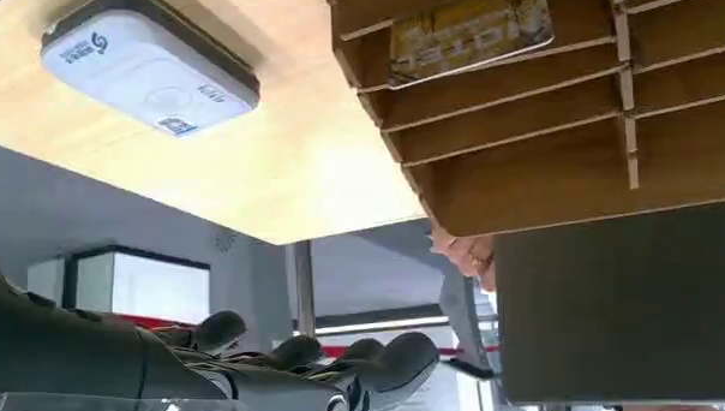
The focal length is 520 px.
### Tell me how far into the scene the spot at pixel 460,382 sits, measured from the camera.
272.5 inches

### depth from camera for the spot at pixel 544,137
11.7 inches

### Which one is more in the foreground, the spot at pixel 103,231 or the spot at pixel 565,380?
the spot at pixel 565,380

### When you look at this picture and think about how far things are from the camera, which would you say is nearer, the spot at pixel 143,302 or the spot at pixel 675,22?
the spot at pixel 675,22

### Depth reading at the spot at pixel 700,90?
8.9 inches

### Kindly provide the distance between the spot at pixel 103,231 and the spot at pixel 675,22.
132.6 inches

